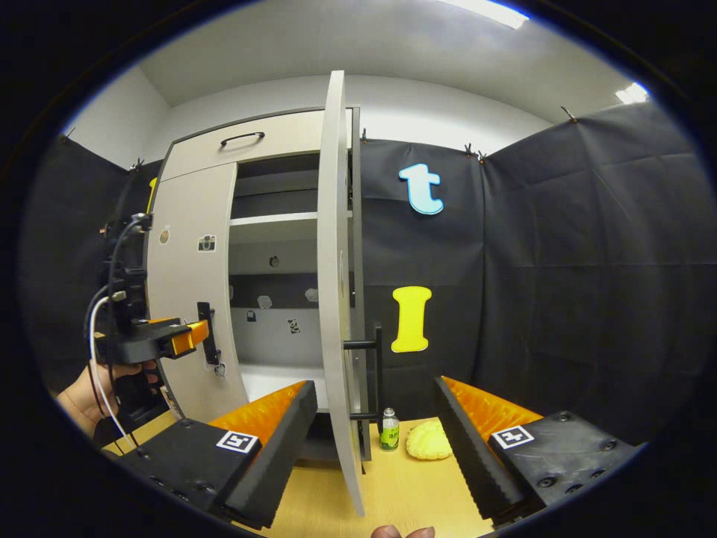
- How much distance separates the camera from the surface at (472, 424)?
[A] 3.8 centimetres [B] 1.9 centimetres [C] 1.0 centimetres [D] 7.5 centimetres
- D
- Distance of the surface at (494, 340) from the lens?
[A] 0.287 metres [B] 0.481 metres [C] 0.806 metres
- C
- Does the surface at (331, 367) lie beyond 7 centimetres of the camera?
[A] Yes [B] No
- A
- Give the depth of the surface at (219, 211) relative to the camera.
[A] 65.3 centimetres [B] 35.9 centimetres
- B
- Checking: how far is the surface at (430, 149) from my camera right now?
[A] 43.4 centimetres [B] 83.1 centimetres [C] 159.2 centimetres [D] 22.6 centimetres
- B
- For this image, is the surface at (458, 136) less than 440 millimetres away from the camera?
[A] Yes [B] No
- B
